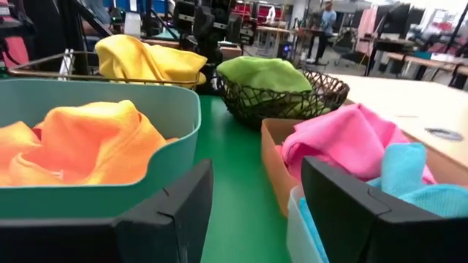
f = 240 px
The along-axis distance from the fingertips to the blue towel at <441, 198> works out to 5.4 centimeters.
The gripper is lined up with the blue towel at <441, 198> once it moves 14.9 centimeters right and 5.5 centimeters down.
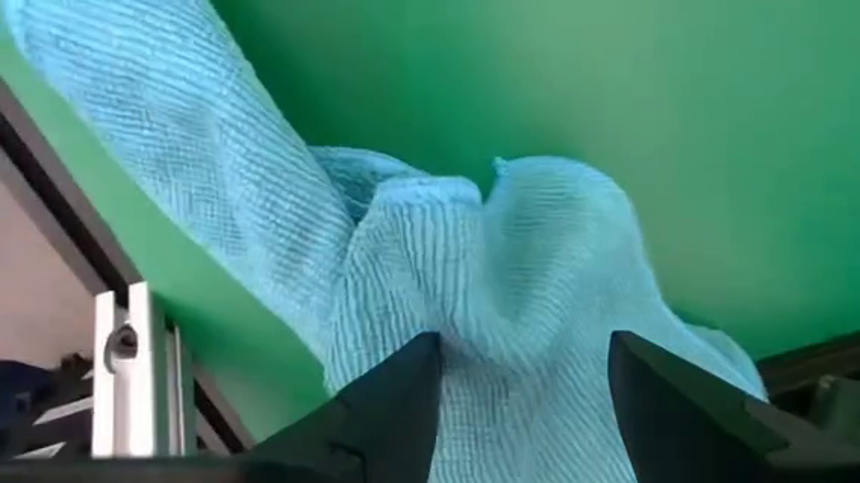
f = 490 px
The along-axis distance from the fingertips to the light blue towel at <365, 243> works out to 1.5 centimeters.
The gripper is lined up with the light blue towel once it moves 3.8 centimeters left and 2.2 centimeters up.
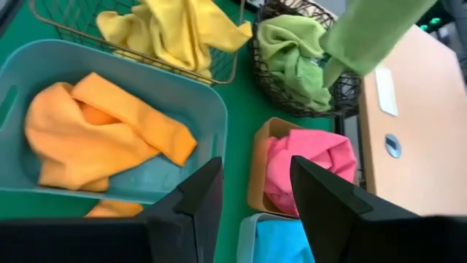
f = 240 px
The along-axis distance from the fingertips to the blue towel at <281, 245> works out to 20.0 centimeters.
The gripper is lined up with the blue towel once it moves 6.9 centimeters right and 25.3 centimeters down.
